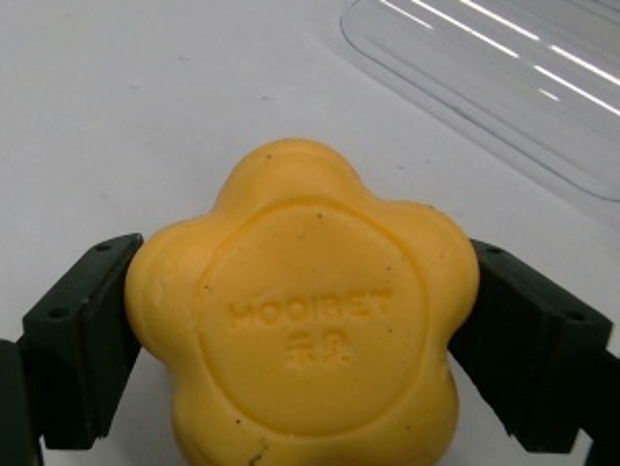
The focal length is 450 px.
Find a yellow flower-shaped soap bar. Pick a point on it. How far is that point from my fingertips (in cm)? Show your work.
Where the fingertips would meet: at (288, 273), depth: about 11.2 cm
Yellow flower-shaped soap bar: at (299, 293), depth: about 6.7 cm
Forward = object depth - fingertip depth = 6.7 - 11.2 = -4.5 cm
Right of the fingertips: about -0.2 cm
Down from the fingertips: about 0.0 cm
Total distance = sqrt(forward^2 + right^2 + down^2) = sqrt((-4.5)^2 + (-0.2)^2 + 0.0^2) = 4.5 cm
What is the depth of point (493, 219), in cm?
13.7
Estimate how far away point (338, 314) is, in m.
0.067
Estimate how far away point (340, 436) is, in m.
0.067
